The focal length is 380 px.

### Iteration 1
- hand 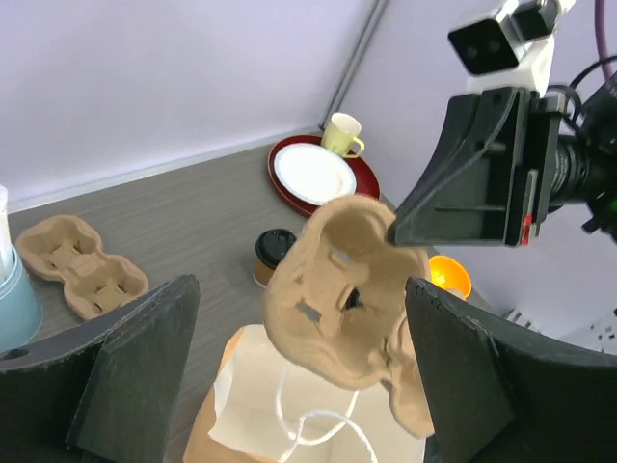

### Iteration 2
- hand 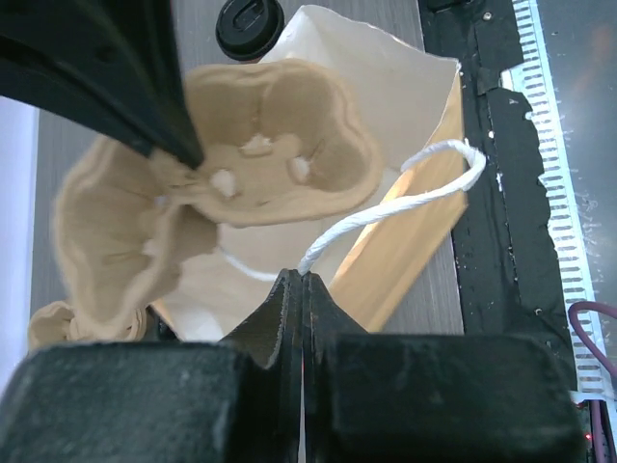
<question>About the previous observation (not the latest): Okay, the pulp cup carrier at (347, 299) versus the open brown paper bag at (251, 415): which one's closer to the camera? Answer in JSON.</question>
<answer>{"answer": "pulp cup carrier"}</answer>

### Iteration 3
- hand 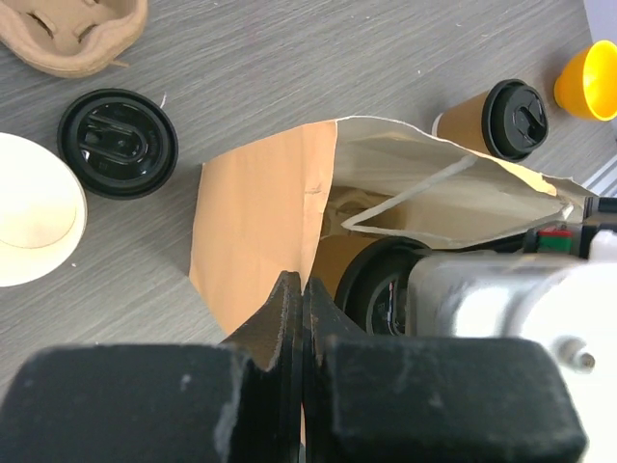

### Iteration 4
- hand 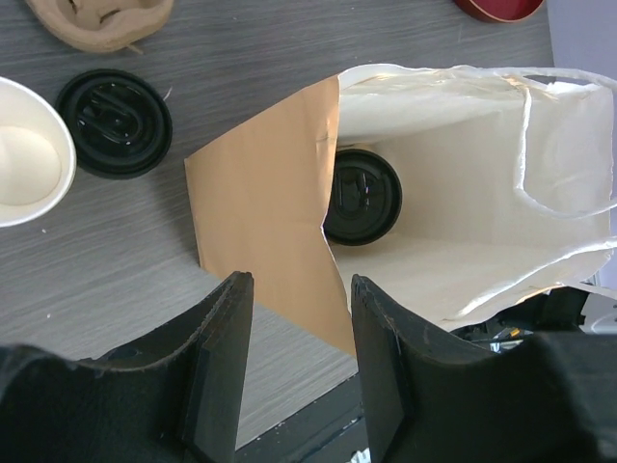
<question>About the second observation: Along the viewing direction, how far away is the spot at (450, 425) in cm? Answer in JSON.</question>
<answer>{"answer_cm": 3.0}</answer>

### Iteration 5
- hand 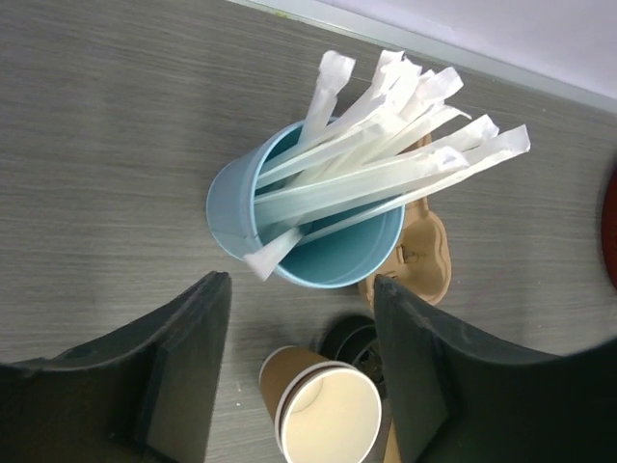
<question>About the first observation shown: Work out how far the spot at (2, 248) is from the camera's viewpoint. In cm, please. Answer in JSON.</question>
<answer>{"answer_cm": 46.1}</answer>
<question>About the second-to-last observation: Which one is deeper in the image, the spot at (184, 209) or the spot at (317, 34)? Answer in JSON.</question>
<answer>{"answer": "spot at (317, 34)"}</answer>
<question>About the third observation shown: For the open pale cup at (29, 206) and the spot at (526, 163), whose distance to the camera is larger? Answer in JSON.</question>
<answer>{"answer": "spot at (526, 163)"}</answer>
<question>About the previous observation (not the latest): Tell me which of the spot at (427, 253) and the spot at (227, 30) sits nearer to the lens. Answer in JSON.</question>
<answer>{"answer": "spot at (427, 253)"}</answer>
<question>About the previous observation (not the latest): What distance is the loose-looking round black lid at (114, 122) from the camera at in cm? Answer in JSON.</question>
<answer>{"answer_cm": 30.3}</answer>
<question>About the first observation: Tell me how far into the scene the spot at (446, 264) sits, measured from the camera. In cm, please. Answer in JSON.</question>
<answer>{"answer_cm": 87.9}</answer>
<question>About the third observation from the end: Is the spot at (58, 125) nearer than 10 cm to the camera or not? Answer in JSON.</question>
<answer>{"answer": false}</answer>
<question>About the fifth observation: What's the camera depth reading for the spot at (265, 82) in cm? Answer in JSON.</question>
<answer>{"answer_cm": 37.1}</answer>
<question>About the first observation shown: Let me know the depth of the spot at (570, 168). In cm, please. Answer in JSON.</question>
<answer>{"answer_cm": 26.4}</answer>
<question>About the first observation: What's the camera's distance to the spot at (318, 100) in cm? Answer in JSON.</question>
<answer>{"answer_cm": 106.1}</answer>
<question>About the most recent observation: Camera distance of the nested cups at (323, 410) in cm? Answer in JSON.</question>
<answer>{"answer_cm": 29.1}</answer>
